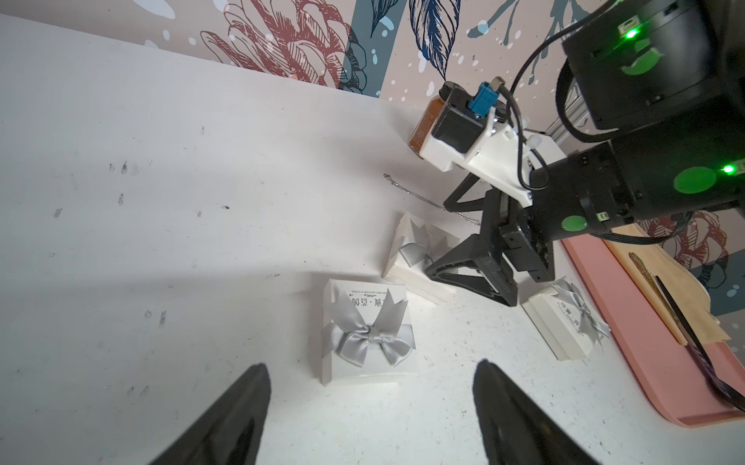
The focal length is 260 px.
(1) how far is the box @ (399, 273) off the gripper centerline, left or right? Round it.
Solution: Roughly 3 cm to the right for the box @ (399, 273).
(2) How far does the box @ (399, 273) lie from the point of view of this shot? Round it.
Solution: It's about 27 cm away.
(3) How far is the silver bow @ (350, 334) from where the fingertips are? Round it.
Solution: Looks like 11 cm.
